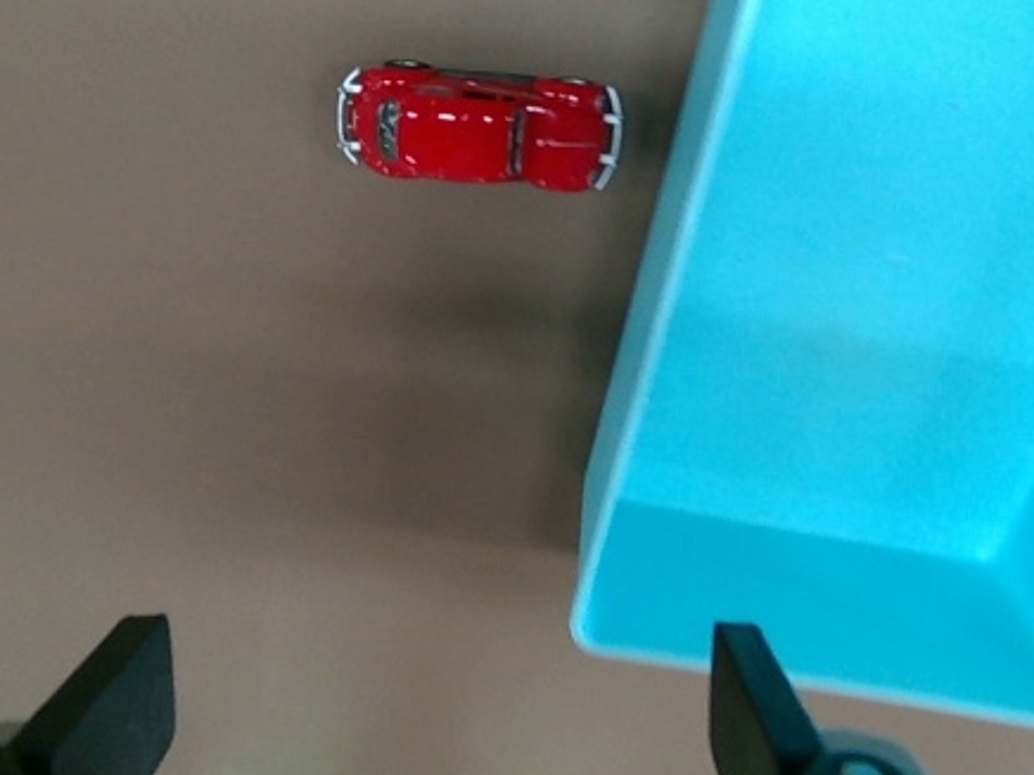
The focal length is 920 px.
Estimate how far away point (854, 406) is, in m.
0.443
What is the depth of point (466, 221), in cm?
40.7
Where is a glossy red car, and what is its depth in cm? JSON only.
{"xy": [413, 119], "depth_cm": 35.1}
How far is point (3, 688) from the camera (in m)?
0.529
